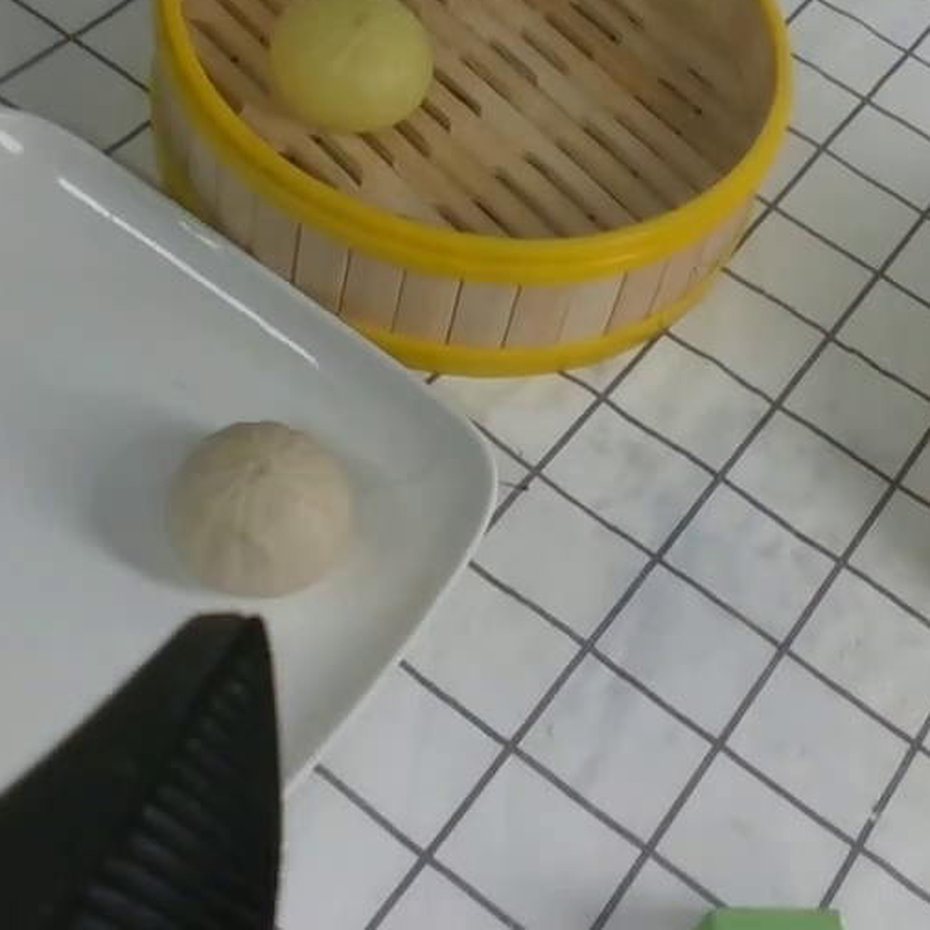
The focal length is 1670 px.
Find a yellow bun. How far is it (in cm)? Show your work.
Position in the image: (348, 34)
Edges: (269, 58), (431, 58)
Apparent size = 431 - 269 = 162 px
Actual size ~ 5.5 cm
Distance = focal length * actual size / apparent size = 1670 * 5.5 / 162 = 56.7 cm
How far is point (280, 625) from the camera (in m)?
0.483
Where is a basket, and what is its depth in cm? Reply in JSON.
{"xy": [512, 227], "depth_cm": 56.7}
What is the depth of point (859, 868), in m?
0.477
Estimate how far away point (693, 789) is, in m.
0.482
